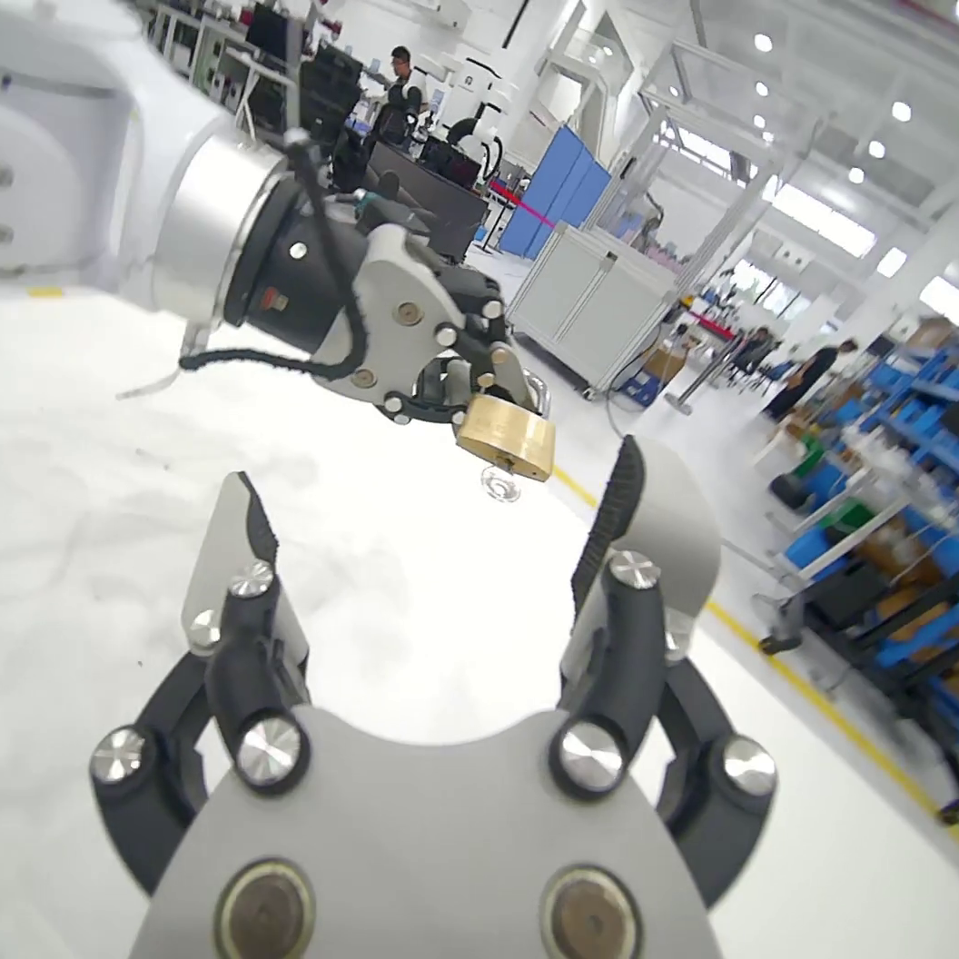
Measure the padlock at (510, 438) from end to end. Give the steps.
Physical span ≈ 4.5 cm
Edges: (464, 417), (553, 457)
Span in pixels = √((553 - 464)² + (457 - 417)²) = 98 px
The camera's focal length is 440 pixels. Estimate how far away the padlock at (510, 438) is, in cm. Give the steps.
Distance from the camera = focal length · physical span / span in pixels = 440 · 4.5 / 98 = 20.2 cm
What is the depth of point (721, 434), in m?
3.99
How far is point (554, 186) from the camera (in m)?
6.69
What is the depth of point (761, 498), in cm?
311.7
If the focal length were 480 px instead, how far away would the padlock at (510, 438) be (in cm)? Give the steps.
Distance from the camera = focal length · physical span / span in pixels = 480 · 4.5 / 98 = 22.0 cm
